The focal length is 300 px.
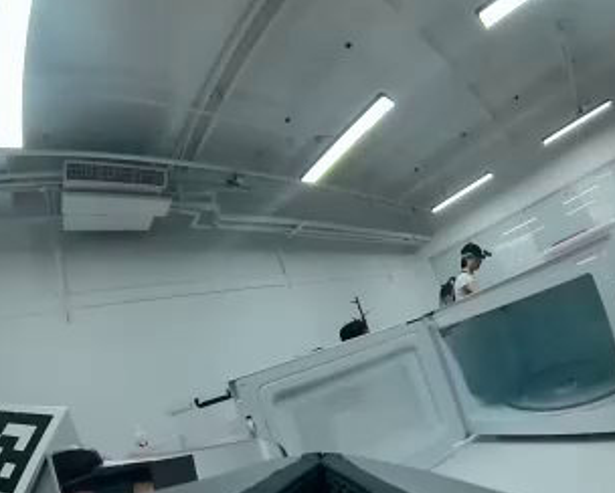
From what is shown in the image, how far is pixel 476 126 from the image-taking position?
4165mm

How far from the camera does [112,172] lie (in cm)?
250.1

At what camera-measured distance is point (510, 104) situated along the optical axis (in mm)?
3852

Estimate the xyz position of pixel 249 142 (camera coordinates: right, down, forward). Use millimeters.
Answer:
(-647, -1188, 3472)

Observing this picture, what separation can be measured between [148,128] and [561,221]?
17.797 ft

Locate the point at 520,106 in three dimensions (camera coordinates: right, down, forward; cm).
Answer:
(305.5, -220.6, 389.2)

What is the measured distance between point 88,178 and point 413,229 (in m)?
4.978

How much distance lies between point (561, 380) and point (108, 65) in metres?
3.091

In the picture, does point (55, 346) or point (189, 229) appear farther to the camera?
point (189, 229)

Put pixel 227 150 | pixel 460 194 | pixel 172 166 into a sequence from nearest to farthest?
pixel 172 166
pixel 227 150
pixel 460 194

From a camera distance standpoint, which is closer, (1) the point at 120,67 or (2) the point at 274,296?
(1) the point at 120,67

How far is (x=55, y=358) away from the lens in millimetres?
2175

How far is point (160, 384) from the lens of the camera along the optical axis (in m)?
2.533

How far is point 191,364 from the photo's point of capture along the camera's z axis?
2.783 meters

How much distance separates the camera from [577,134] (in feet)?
12.702

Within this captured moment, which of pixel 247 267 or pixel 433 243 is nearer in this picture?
pixel 247 267

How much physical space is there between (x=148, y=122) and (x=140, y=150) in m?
0.346

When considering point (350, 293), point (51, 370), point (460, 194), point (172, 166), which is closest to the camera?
point (51, 370)

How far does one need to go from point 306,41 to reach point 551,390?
10.050ft

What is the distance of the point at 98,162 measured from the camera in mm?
2393

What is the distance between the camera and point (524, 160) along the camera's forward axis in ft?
14.874

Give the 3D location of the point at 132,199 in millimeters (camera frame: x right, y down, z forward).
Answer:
(-1581, -478, 2639)

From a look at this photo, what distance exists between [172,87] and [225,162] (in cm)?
118.6
